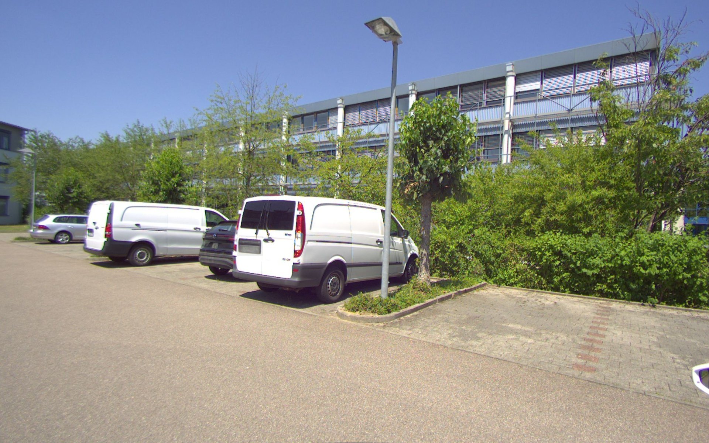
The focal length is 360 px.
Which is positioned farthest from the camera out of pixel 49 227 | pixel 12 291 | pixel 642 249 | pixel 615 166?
pixel 49 227

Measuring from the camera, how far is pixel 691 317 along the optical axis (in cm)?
616

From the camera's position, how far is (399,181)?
749 centimetres

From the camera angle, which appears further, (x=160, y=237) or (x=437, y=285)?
(x=160, y=237)

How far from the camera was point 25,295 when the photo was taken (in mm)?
6351

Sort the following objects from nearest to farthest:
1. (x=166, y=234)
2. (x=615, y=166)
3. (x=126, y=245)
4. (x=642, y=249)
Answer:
(x=642, y=249)
(x=615, y=166)
(x=126, y=245)
(x=166, y=234)

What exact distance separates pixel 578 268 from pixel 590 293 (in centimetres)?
56

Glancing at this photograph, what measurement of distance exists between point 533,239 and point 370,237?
4.34 m

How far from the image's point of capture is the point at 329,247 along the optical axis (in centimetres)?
661

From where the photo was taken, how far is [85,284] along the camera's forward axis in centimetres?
748

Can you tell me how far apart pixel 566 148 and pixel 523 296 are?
401cm

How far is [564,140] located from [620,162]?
6.26 ft

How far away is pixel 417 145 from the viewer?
7.28 m

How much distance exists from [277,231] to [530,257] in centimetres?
626

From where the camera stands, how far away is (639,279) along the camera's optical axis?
7744 mm

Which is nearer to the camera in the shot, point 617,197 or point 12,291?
point 12,291

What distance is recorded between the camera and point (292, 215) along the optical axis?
606 centimetres

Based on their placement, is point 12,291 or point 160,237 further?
point 160,237

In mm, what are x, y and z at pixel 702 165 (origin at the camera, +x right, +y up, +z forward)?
(8257, 1362, 8706)

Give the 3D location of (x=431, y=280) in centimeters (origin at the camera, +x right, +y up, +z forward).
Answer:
(167, -121, 816)

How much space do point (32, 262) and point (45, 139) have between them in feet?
94.3

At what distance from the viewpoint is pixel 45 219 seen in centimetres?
1783

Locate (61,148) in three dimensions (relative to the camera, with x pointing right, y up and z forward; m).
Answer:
(-24.91, 6.08, 30.59)
